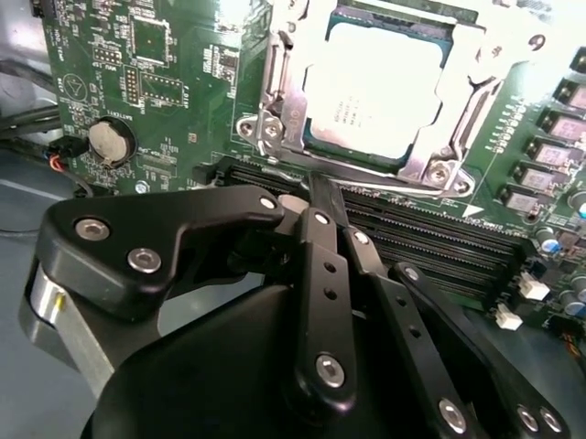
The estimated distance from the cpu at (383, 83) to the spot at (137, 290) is 107 mm.
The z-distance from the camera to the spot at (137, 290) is 68 mm.
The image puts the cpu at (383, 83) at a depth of 130 mm.
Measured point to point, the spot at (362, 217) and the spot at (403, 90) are 60 mm apart.
